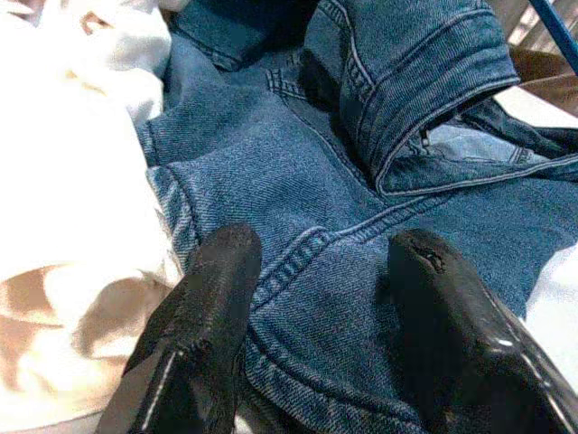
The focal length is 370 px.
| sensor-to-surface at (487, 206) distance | 7 in |
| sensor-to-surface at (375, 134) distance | 6 in |
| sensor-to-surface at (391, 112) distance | 6 in |
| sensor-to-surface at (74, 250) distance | 3 in |
